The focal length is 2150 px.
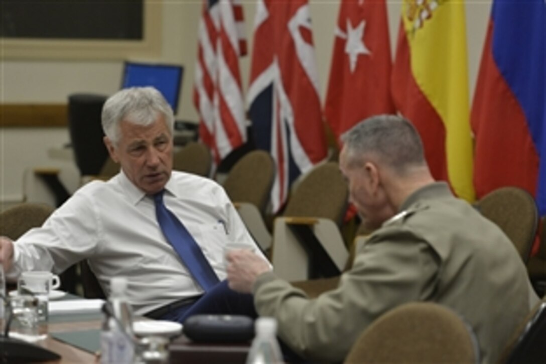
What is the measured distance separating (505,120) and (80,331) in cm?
503

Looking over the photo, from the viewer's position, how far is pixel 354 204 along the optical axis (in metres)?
5.16

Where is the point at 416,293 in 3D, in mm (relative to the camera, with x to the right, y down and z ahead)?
(306, 239, 4588)

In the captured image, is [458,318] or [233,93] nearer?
[458,318]

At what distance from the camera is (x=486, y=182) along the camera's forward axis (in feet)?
33.2

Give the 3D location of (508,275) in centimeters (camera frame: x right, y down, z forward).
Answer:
(52, 21, 475)

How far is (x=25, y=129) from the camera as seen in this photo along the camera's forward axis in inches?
665

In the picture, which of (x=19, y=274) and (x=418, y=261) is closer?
(x=418, y=261)

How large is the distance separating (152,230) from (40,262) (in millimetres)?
471

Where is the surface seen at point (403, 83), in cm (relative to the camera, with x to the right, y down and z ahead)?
(69, -52, 1131)

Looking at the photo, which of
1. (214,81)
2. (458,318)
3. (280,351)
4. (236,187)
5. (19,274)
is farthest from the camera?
(214,81)

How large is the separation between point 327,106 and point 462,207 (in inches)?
304

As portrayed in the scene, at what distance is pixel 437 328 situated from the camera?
4.06 m

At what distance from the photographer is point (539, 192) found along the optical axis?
9515 millimetres

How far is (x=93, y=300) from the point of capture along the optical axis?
5925 mm

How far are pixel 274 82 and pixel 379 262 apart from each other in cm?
874

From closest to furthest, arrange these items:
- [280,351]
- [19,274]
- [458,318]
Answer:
[458,318] < [280,351] < [19,274]

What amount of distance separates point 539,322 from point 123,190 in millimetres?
2534

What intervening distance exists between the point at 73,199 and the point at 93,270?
236mm

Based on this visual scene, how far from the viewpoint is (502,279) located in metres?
4.71

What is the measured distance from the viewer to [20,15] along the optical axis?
55.2 feet

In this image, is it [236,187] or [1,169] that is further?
[1,169]

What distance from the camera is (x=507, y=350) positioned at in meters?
4.65
